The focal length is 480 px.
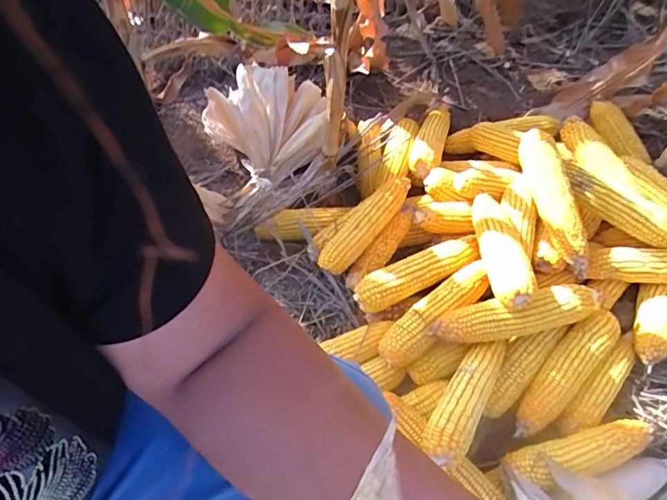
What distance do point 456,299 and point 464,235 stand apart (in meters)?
0.149

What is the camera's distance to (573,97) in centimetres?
98.9

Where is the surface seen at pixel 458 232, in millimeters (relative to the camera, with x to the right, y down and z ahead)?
(215, -30, 833)

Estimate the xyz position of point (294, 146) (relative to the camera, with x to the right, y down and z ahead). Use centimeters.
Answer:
(-7.5, -20.0, 93.7)

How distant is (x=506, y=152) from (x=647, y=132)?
36.2 centimetres

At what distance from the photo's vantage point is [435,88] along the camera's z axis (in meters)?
1.062

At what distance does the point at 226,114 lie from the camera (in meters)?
0.923

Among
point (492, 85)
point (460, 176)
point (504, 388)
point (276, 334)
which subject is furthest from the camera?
point (492, 85)

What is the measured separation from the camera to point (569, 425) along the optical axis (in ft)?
2.274

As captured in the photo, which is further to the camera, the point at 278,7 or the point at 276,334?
the point at 278,7

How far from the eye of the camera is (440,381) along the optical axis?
72.3cm

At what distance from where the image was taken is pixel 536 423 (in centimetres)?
67.4

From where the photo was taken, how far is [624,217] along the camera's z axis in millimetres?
752

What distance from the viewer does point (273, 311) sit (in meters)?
0.327

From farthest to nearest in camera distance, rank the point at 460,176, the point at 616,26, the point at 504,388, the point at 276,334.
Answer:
the point at 616,26
the point at 460,176
the point at 504,388
the point at 276,334

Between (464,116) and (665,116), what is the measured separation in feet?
1.370

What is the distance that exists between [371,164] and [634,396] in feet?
1.900

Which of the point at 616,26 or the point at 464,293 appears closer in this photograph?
the point at 464,293

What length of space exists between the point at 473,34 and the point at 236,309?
1.095 meters

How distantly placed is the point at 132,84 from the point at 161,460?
27.8 cm

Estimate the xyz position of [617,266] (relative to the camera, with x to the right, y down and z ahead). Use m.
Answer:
(0.439, 0.026, 0.748)

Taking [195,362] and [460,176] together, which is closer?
[195,362]

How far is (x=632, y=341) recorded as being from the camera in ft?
2.455
